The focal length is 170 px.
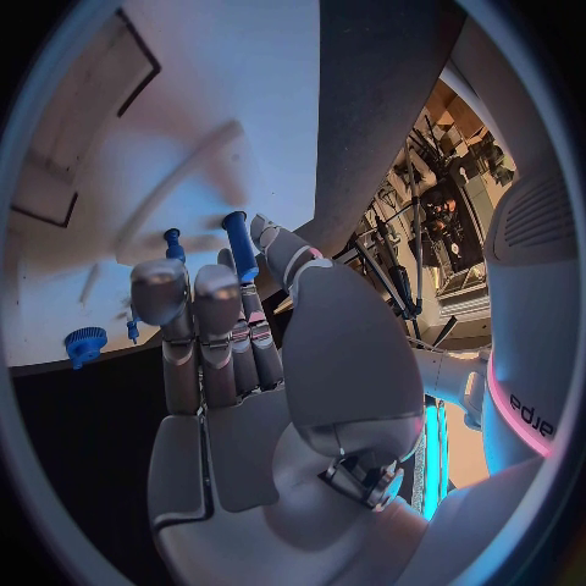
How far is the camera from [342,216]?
0.285m

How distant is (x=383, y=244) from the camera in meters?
0.663

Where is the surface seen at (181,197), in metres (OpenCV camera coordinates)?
(-0.063, -0.045, 0.078)

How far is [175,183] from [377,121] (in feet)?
0.549

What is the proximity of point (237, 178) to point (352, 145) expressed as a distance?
0.112m

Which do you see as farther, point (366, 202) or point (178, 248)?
point (366, 202)

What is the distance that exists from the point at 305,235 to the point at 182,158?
224 mm

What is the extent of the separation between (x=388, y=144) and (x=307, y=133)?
0.416 ft

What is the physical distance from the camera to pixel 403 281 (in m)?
0.550

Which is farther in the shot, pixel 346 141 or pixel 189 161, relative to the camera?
pixel 346 141

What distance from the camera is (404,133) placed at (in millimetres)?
130

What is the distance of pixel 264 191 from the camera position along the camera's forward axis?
0.122 m

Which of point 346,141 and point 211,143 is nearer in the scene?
point 211,143

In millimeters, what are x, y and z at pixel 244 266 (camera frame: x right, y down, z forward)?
(-31, -15, 114)

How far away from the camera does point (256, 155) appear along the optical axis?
90 mm

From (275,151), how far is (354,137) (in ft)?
0.265

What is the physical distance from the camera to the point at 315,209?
0.681 ft

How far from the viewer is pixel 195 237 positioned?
116mm

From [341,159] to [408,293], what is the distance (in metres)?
0.603

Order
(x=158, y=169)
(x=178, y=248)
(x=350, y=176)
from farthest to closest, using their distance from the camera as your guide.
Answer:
(x=350, y=176)
(x=178, y=248)
(x=158, y=169)

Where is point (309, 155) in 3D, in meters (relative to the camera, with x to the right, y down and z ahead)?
(0.017, -0.088, 0.114)

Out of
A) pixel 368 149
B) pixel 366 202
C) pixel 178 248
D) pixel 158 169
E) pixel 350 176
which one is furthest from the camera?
pixel 366 202

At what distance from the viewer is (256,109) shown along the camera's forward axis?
0.209 feet
